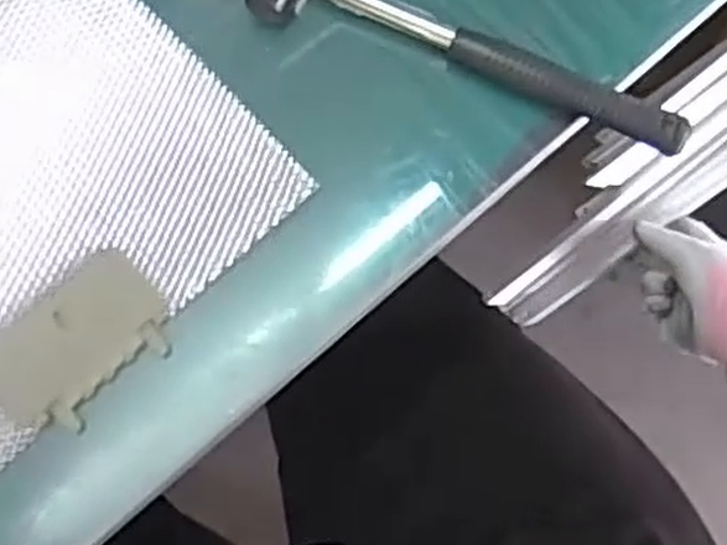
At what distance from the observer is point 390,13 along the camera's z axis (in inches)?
19.15

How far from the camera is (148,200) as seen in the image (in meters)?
0.470

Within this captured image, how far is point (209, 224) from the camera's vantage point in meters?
0.465

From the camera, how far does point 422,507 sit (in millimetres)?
546

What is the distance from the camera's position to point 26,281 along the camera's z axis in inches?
18.19

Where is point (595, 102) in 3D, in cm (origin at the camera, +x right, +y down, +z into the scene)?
(12.3, -9.0, 47.1)

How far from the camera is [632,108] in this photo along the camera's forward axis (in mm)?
466

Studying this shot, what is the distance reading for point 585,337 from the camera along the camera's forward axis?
121.6 centimetres

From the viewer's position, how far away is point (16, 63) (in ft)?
1.628

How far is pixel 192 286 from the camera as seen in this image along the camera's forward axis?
0.457 meters

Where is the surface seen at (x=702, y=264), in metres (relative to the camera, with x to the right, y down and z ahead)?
(0.237, -0.007, 0.623)
